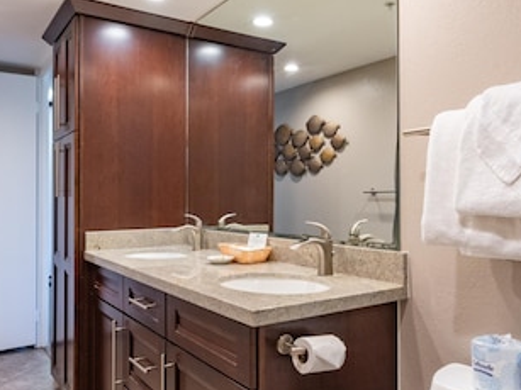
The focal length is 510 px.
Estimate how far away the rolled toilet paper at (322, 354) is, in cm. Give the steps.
Endpoints: (291, 354), (346, 354)
Physical size ≈ 14.1 cm
Size in pixels = 346 − 291 = 55 px
Distance from the camera = focal length × physical size / size in pixels = 510 × 14.1 / 55 = 130.7 cm
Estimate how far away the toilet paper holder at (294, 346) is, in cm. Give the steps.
Endpoints: (276, 341), (308, 357)
Physical size ≈ 9.1 cm
Size in pixels = √((308 − 276)² + (357 − 341)²) = 36 px
Distance from the camera = focal length × physical size / size in pixels = 510 × 9.1 / 36 = 128.9 cm
